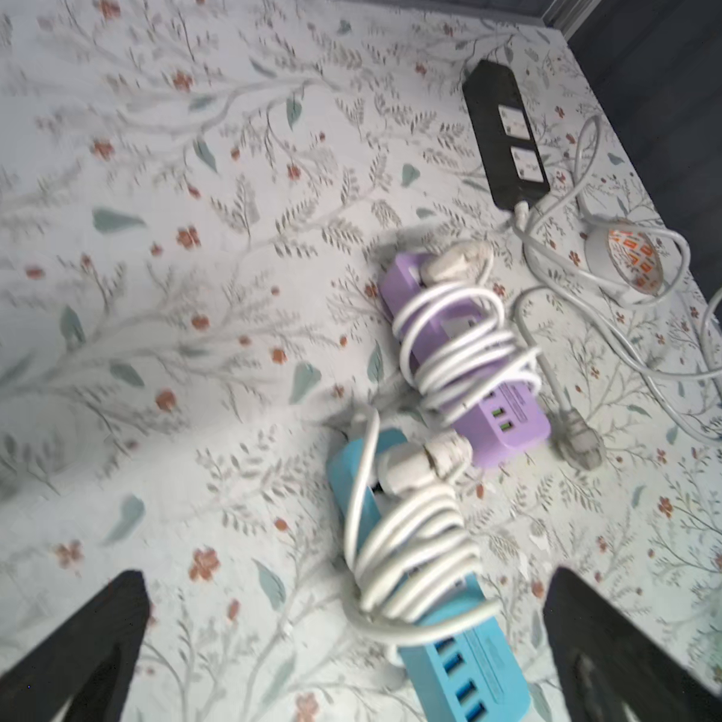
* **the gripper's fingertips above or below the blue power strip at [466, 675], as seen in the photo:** above
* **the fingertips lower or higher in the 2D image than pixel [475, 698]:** higher
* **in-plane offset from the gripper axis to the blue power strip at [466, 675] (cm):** right by 6.4 and down by 14.3
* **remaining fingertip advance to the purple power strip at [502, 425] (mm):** 151
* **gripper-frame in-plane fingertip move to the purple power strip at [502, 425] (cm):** right by 10.1 and down by 6.3
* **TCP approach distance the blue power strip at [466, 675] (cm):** 5.6
